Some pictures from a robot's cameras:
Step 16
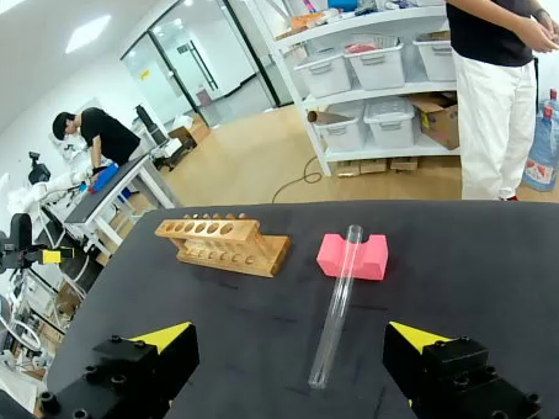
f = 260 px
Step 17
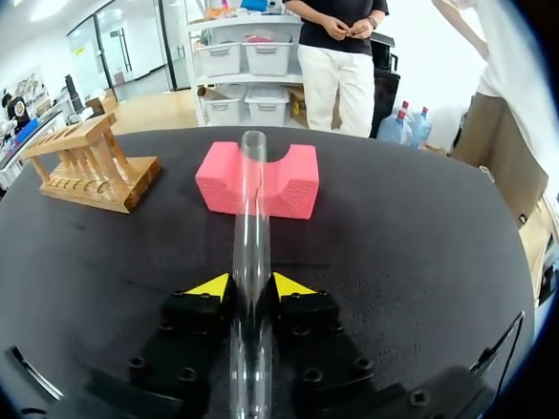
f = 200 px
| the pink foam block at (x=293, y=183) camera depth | 128 millimetres |
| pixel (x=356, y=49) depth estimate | 662 millimetres |
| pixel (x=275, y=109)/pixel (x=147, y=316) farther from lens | Pixel (x=275, y=109) |
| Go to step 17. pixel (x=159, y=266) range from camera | 119 millimetres |
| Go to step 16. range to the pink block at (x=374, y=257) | 277 millimetres |
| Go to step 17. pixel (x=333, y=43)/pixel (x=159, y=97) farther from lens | Pixel (x=159, y=97) |
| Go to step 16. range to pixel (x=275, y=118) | 3217 millimetres |
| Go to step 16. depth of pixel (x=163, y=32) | 3476 millimetres |
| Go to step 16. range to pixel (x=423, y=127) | 1408 millimetres |
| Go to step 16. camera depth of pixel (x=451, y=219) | 306 millimetres |
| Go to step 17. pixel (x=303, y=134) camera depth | 236 millimetres |
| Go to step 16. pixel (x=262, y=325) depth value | 315 millimetres |
